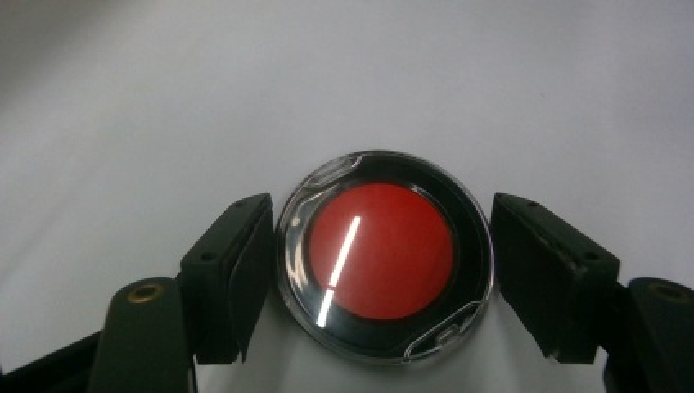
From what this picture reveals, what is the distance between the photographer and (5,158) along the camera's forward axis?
12.3 centimetres

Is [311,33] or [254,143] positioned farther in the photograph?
[311,33]

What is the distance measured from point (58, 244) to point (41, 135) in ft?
0.15

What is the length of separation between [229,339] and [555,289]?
0.06m

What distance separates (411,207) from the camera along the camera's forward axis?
8.9cm

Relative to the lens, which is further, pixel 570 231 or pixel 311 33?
pixel 311 33

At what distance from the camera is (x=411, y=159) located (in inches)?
3.69

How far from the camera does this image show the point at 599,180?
0.408ft

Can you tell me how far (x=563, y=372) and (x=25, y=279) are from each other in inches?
6.03

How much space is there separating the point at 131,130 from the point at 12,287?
6.0 centimetres

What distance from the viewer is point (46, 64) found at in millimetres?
142

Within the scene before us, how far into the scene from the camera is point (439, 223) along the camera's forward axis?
8.8 centimetres

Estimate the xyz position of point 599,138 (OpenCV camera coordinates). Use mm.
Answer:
(95, -22, 133)

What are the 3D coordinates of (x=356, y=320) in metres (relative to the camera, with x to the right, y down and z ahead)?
(0.002, 0.027, 0.079)

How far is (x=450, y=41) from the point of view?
154mm

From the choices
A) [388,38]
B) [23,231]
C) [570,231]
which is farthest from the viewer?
[388,38]

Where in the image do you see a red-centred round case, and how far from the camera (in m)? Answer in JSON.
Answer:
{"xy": [385, 252], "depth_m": 0.084}

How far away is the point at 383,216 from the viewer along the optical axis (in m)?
0.09
